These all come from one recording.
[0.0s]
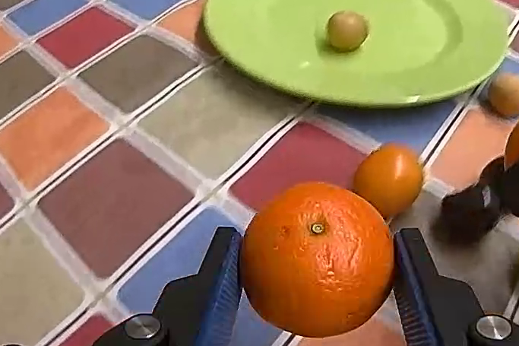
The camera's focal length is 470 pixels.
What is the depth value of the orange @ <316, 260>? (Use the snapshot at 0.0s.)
9.6 centimeters
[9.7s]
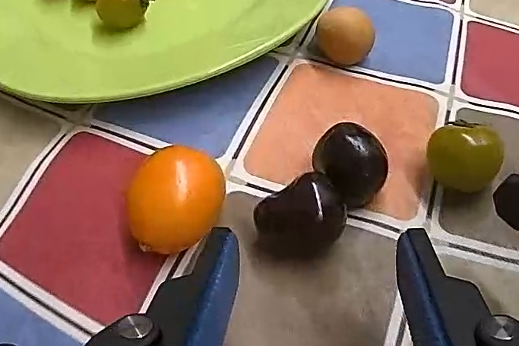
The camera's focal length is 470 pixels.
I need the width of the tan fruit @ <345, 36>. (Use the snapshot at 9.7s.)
2.7 centimeters
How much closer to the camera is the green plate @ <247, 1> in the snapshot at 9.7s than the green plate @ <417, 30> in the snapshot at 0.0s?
8.8 centimeters
